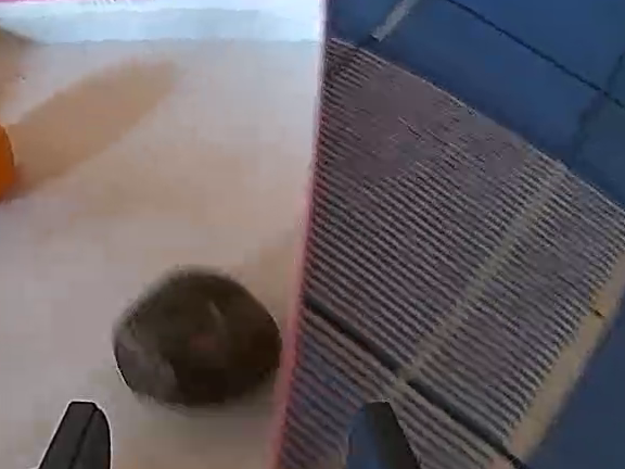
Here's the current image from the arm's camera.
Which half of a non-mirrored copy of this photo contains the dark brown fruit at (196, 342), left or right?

left

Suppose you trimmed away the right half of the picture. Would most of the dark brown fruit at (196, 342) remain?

yes

